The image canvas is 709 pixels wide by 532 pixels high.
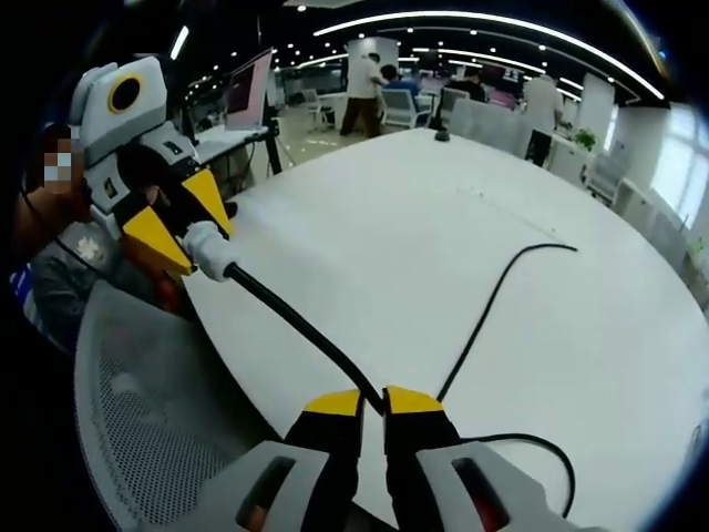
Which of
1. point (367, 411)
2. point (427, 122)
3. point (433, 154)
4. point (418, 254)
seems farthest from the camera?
point (427, 122)

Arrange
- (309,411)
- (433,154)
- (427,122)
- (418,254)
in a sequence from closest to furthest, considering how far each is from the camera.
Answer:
(309,411)
(418,254)
(433,154)
(427,122)

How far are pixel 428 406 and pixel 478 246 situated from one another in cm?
36.0

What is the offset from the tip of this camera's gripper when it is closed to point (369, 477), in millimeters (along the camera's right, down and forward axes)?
(1, 130, 36)

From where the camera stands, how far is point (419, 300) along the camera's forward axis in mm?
305

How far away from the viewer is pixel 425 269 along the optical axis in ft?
1.128

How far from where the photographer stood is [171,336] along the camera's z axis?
0.771 feet

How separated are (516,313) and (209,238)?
1.165 ft

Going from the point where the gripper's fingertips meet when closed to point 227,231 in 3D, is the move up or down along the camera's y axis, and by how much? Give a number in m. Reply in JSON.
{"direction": "up", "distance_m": 0.086}

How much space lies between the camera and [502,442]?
0.557ft

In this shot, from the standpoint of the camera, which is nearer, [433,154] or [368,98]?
[433,154]

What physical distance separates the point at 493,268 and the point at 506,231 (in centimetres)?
13.4

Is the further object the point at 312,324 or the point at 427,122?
the point at 427,122

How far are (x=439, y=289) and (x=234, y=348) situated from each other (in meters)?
0.288

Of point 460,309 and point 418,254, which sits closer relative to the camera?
point 460,309

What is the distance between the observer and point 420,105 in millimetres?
2299

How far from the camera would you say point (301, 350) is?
0.260m

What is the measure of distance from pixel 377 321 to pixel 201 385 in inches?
9.49

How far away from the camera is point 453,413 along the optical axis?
203 mm

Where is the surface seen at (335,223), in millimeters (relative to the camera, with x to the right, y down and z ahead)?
(-55, -98, 431)

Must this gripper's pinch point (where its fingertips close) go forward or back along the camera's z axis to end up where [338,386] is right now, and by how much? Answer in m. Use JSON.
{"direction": "forward", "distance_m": 0.105}

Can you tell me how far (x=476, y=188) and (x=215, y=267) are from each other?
0.617 meters

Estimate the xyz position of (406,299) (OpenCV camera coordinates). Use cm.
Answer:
(5.5, 3.3, 30.8)

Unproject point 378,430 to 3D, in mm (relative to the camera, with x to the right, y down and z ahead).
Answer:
(14, 155, 197)

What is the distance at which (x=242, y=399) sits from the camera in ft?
0.728

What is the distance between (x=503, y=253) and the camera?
14.47 inches

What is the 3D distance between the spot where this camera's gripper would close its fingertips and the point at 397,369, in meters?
0.129
